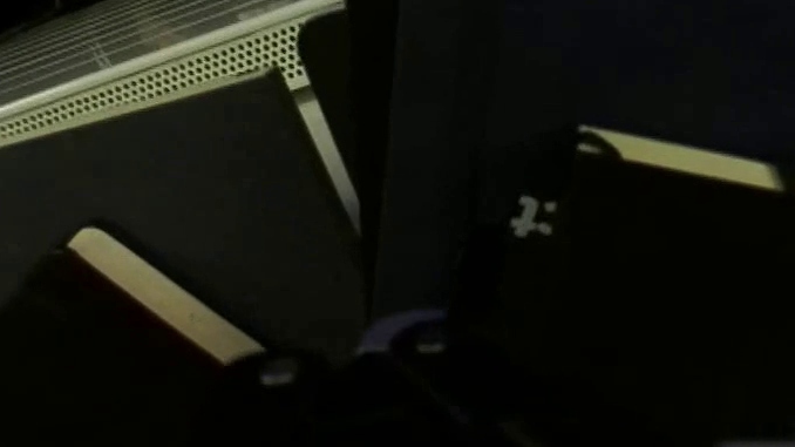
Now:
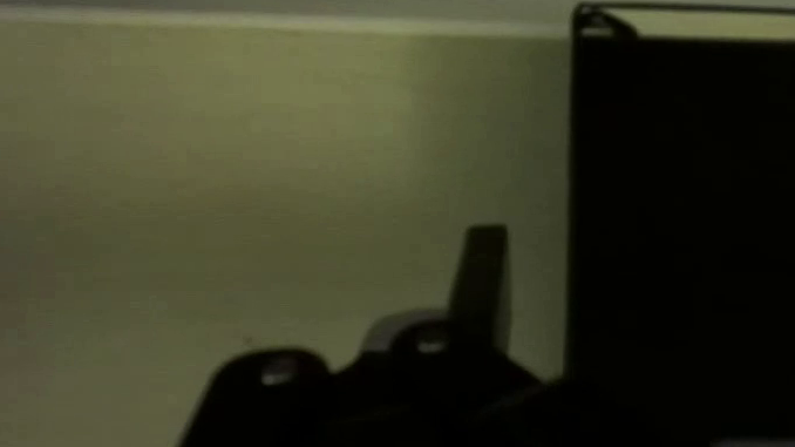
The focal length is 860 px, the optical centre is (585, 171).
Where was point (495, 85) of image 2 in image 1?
out of view
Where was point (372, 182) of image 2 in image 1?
out of view
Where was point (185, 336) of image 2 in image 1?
out of view
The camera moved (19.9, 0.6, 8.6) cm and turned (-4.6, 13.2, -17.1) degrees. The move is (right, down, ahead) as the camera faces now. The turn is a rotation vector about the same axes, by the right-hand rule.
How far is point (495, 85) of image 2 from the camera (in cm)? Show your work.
In image 1: out of view, so can't triangulate
Depth by eye ≈ 16.9 cm
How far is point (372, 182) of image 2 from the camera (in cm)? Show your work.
In image 1: out of view, so can't triangulate
Depth by eye ≈ 18.1 cm
